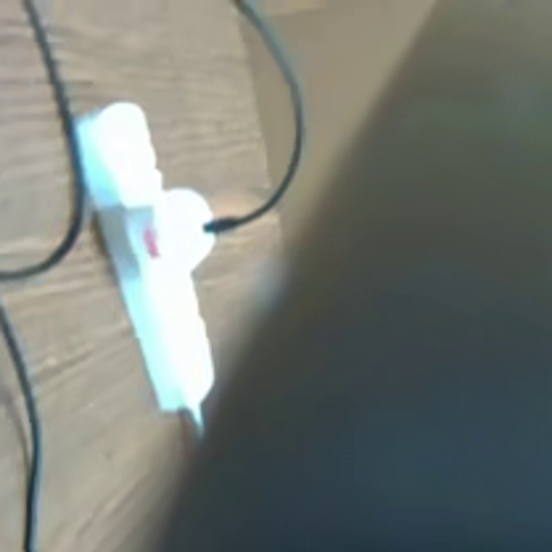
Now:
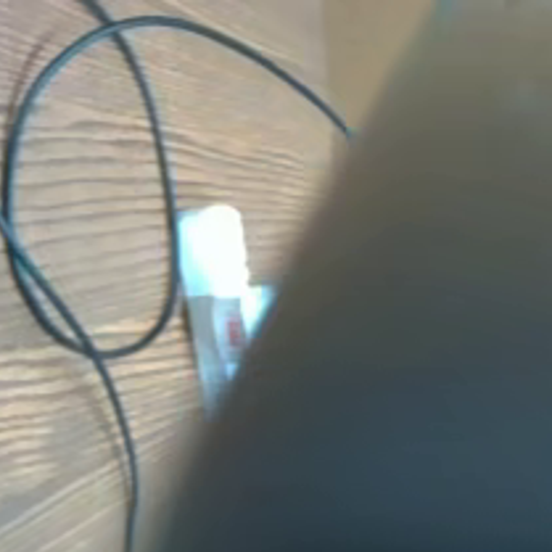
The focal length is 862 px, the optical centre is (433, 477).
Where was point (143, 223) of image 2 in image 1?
[35, 129]
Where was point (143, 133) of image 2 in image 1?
[22, 28]
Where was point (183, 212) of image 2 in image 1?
[80, 116]
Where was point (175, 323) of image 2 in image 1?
[86, 238]
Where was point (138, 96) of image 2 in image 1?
out of view
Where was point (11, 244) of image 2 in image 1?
out of view
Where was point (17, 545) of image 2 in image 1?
out of view
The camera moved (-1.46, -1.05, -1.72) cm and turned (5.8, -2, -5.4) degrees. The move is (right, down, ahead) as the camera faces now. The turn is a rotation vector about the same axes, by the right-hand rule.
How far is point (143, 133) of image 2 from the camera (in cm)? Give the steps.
In image 1: (22, 28)
Lens distortion: too large to triangulate
Estimated depth ≈ 54.8 cm
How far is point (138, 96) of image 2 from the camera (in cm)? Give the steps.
In image 1: out of view, so can't triangulate
Estimated depth ≈ 54.1 cm
